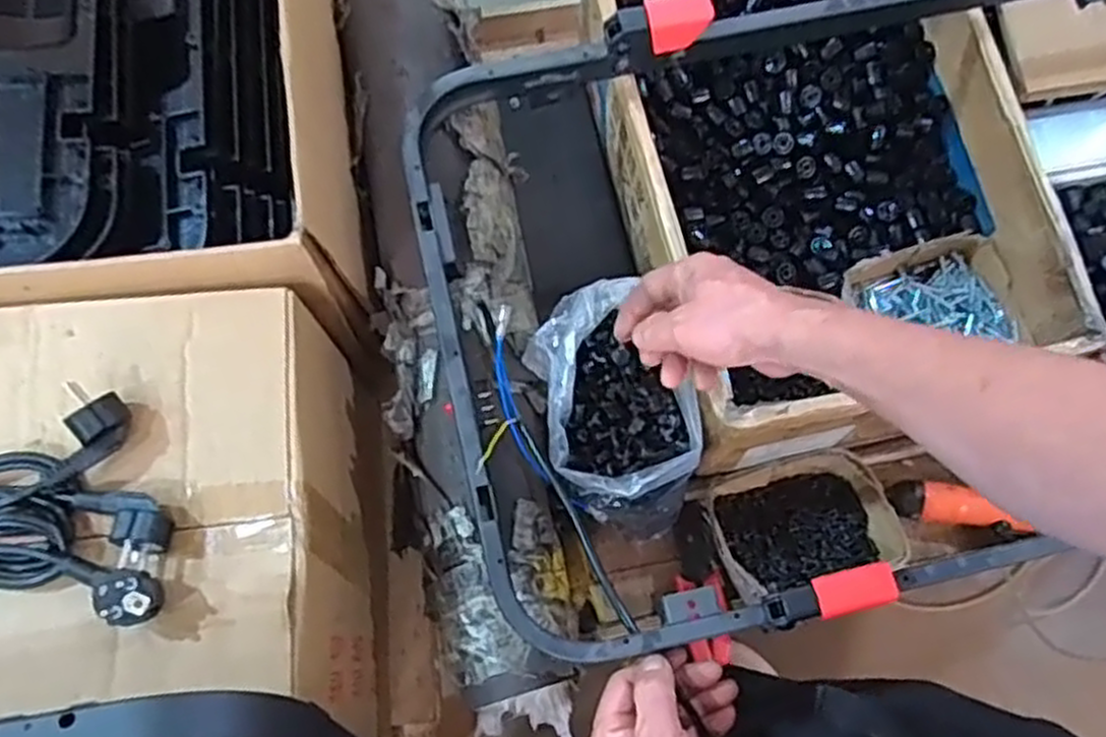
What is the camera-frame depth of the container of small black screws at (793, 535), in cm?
78.5
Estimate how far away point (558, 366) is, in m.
0.650
